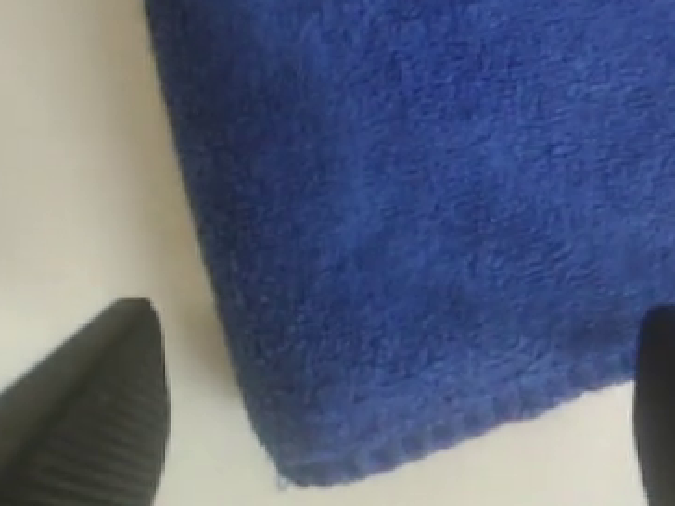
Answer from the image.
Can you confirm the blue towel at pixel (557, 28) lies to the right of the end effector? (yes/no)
yes
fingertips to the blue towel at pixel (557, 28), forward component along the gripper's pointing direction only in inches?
1.4
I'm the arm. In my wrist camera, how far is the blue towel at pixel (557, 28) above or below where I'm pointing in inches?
up 1.5
